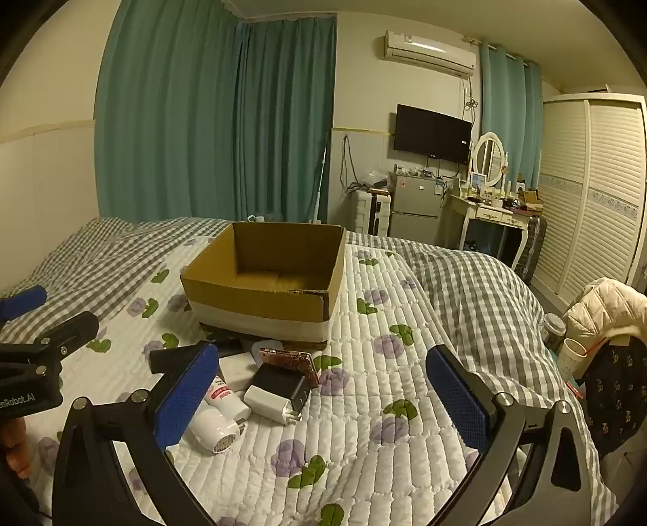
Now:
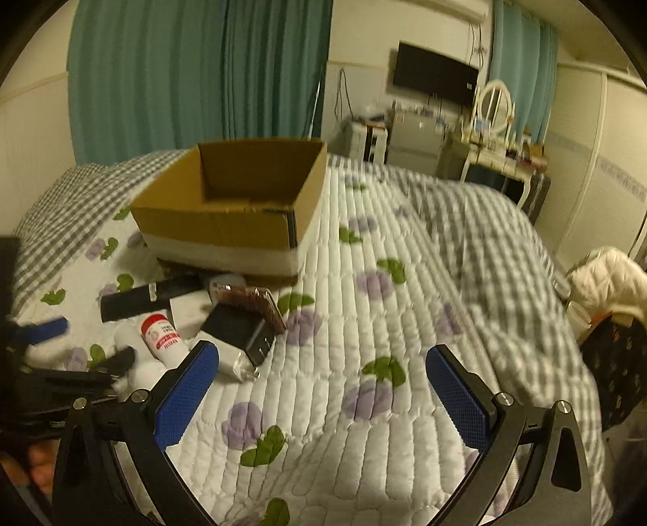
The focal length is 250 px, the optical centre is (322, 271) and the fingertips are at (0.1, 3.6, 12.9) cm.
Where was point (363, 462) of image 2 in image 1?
[393, 469]
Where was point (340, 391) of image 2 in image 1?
[367, 427]
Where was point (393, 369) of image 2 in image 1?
[407, 408]
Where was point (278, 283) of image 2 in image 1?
[310, 348]
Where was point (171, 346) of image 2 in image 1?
[225, 397]
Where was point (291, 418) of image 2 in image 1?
[329, 449]
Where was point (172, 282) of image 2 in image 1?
[218, 344]
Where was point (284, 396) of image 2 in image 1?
[322, 433]
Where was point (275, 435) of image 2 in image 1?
[317, 462]
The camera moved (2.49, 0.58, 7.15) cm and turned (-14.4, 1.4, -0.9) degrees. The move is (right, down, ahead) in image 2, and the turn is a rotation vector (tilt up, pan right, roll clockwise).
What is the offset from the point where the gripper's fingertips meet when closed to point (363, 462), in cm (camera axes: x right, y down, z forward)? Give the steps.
Same point in image 1: (393, 469)
Lens distortion: too large to triangulate
Depth by eye ≈ 11.7 cm
Right of the camera ≈ 2.4 cm
Down from the camera ≈ 11.6 cm
Offset = (right, down, depth) - fingertips = (2.4, 11.6, 11.7) - (0.1, 3.6, 12.9) = (2.3, 8.0, -1.2) cm
Would the fingertips close on that exact spot? no
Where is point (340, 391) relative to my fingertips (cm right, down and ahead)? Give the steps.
Same point in image 1: (367, 427)
Lens distortion: too large to triangulate
Depth by eye ≈ 19.6 cm
Right of the camera ≈ 1.5 cm
Down from the camera ≈ 10.2 cm
Offset = (right, down, depth) - fingertips = (1.5, 10.2, 19.6) - (0.1, 3.6, 12.9) = (1.4, 6.6, 6.7) cm
Would the fingertips close on that exact spot? no
